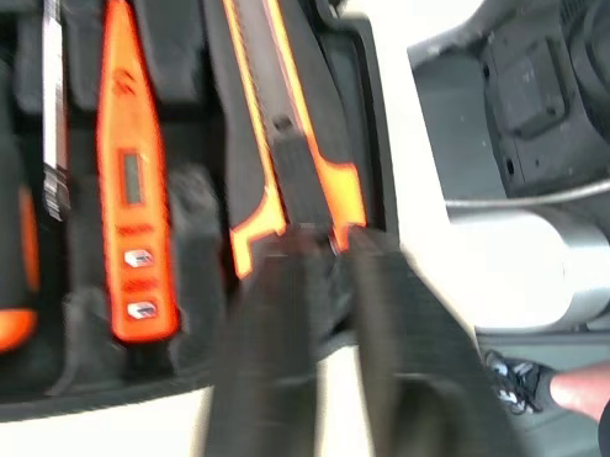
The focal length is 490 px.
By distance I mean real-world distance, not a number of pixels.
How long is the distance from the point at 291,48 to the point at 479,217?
0.243 metres

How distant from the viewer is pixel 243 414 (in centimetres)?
6.4

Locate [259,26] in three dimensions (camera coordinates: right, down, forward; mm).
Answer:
(-14, -63, 148)

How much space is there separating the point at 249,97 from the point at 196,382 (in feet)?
0.263

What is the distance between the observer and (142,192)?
0.440 ft

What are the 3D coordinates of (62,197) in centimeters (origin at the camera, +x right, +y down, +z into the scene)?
(-6.8, -0.9, 13.4)

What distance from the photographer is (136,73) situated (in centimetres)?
14.2

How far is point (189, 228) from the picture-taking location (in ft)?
0.446

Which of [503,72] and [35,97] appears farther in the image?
[503,72]

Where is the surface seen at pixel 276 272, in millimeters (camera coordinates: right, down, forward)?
(-5, 7, 80)

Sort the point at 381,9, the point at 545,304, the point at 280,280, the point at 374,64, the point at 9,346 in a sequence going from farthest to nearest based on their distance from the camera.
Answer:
the point at 545,304
the point at 381,9
the point at 374,64
the point at 9,346
the point at 280,280

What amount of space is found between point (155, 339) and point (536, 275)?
0.264 metres

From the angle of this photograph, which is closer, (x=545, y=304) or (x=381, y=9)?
(x=381, y=9)

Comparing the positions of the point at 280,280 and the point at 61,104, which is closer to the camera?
the point at 280,280

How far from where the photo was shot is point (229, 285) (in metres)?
0.138

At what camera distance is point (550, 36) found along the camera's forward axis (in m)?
0.310

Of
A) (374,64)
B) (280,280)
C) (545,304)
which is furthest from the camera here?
(545,304)

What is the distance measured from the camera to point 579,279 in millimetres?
304

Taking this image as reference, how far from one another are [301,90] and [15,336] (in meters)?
0.101

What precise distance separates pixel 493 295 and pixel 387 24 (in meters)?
0.209

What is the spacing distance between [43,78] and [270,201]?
78mm

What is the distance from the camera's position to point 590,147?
29.8 centimetres

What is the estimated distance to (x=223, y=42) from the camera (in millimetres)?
146
